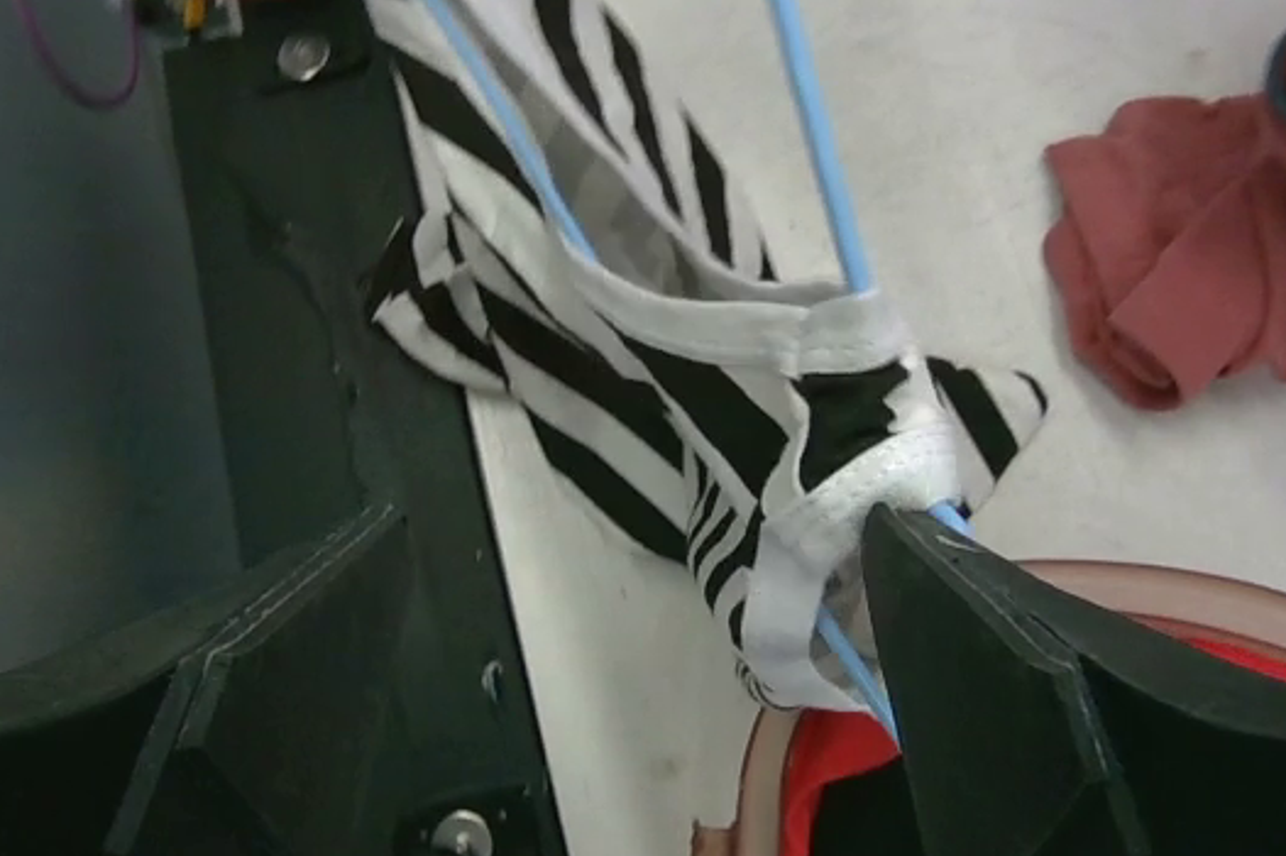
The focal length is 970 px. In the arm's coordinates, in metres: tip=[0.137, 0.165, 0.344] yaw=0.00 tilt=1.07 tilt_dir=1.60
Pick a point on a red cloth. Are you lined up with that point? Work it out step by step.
Red cloth: pixel (1238, 233)
Spot straight below the gripper: (660, 567)
Offset right in the image: about 0.270 m
Offset up in the image: about 0.152 m
Image right, in the arm's axes = (cos(yaw), sin(yaw)) = (cos(0.00), sin(0.00)) = (1.000, 0.000)
Image up, in the arm's axes = (-sin(yaw), cos(yaw)) = (0.000, 1.000)
Move = offset right * image right + offset up * image up = 0.270 * (1.000, 0.000) + 0.152 * (0.000, 1.000) = (0.270, 0.152) m
New position = tip + move = (0.137, 0.165) + (0.270, 0.152) = (0.407, 0.317) m
Length of the move = sqrt(0.270^2 + 0.152^2) = 0.310 m
Lined up (within 0.02 m)? 0.310 >= 0.02, so no
